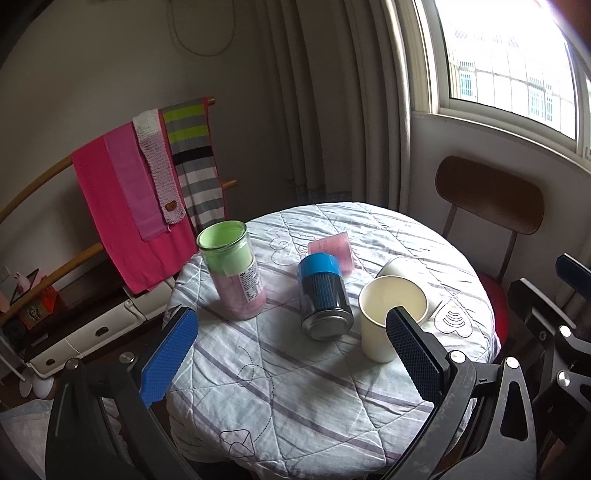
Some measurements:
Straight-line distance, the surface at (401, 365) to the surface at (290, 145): 1337 mm.
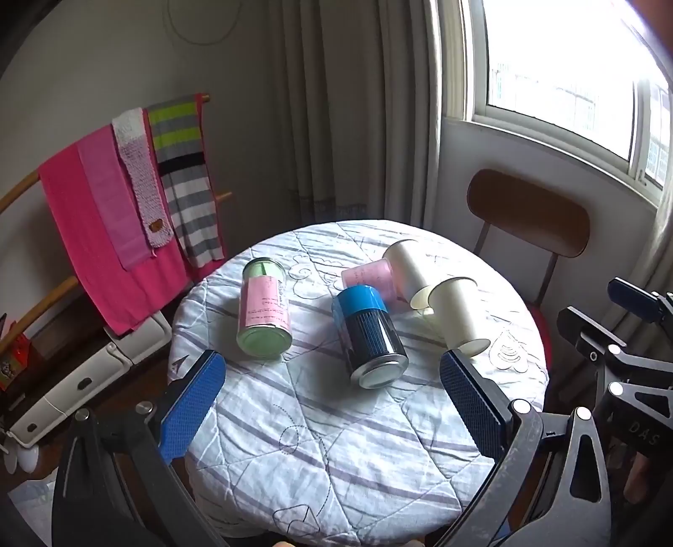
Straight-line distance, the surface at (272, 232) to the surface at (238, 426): 1469 mm.
